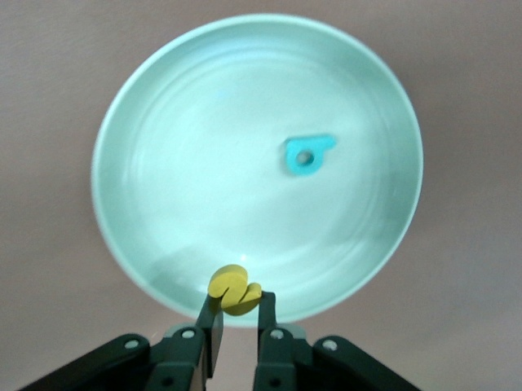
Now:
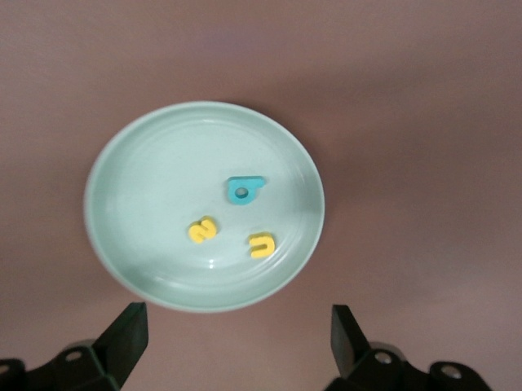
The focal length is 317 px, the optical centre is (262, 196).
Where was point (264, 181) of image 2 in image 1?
[335, 139]
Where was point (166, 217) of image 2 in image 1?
[203, 199]
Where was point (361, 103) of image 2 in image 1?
[467, 18]
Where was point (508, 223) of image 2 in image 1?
out of view
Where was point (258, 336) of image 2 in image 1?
hidden
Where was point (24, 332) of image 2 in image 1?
[28, 363]
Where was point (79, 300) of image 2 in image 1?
[94, 317]
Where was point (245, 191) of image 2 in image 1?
[308, 156]
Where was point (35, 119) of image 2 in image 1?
[13, 67]
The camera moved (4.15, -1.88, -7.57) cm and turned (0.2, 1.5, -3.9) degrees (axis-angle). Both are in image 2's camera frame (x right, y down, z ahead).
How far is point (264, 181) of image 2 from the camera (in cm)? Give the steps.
In image 1: (335, 139)
Lens distortion: small
Corrected for the turn = (335, 139) rotated by (-0.2, -1.5, 3.9) degrees = (330, 145)
Shift in x = 330 - 264 = 66 px
Pixels from centre = 330 - 262 = 68 px
Depth = (focal length * move right - pixels from centre * move ahead) / shift = (317 * 4.15 - 68 * (-7.57)) / 66 = (1315.55 - (-514.76)) / 66 = 1830.31 / 66 = 27.7 cm
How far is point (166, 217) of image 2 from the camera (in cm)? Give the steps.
In image 1: (203, 199)
Lens distortion: small
Corrected for the turn = (203, 199) rotated by (-0.2, -1.5, 3.9) degrees = (194, 196)
Shift in x = 194 - 166 = 28 px
Pixels from centre = 194 - 262 = -68 px
Depth = (focal length * move right - pixels from centre * move ahead) / shift = (317 * 4.15 - (-68) * (-7.57)) / 28 = (1315.55 - 514.76) / 28 = 800.79 / 28 = 28.6 cm
